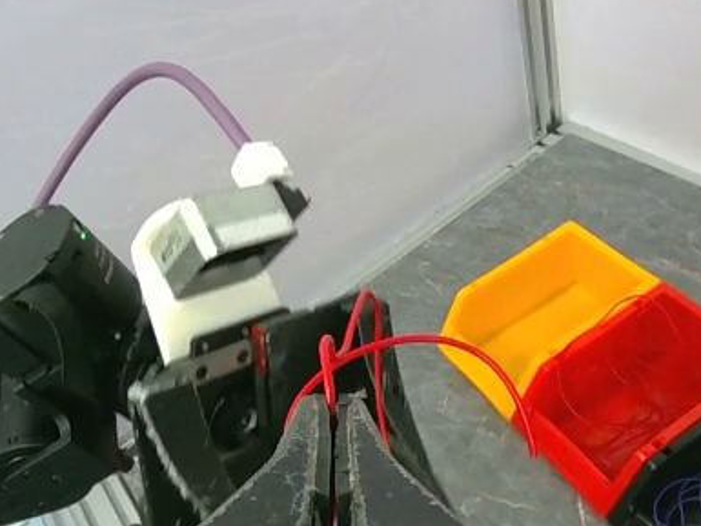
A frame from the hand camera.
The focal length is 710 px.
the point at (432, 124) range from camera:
0.911 metres.
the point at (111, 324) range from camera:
0.315 metres.
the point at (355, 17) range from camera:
0.781 metres.
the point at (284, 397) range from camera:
0.283 metres.
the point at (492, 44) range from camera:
0.909 metres.
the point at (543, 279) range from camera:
0.731 metres.
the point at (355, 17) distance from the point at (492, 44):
0.213 metres.
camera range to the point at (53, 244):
0.291 metres.
